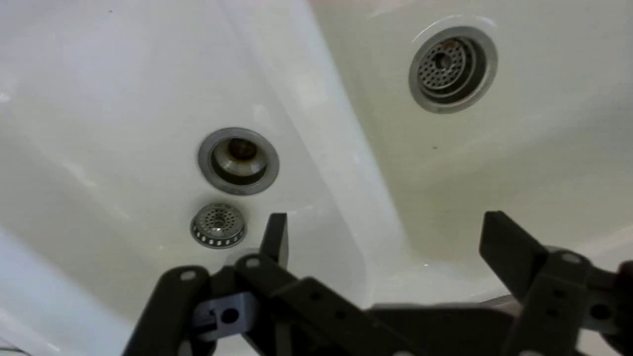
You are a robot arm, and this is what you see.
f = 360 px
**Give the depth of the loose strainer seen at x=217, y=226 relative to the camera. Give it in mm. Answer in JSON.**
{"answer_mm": 565}

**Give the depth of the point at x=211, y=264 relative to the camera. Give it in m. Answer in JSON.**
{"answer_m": 0.626}

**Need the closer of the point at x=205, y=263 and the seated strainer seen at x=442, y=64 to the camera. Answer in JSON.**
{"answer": "seated strainer seen at x=442, y=64"}

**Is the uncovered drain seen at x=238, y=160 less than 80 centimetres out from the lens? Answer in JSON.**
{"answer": true}

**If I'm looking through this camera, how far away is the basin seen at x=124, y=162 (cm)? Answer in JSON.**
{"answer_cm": 50.8}

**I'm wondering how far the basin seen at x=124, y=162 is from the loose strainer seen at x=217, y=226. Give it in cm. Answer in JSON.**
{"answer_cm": 16.0}

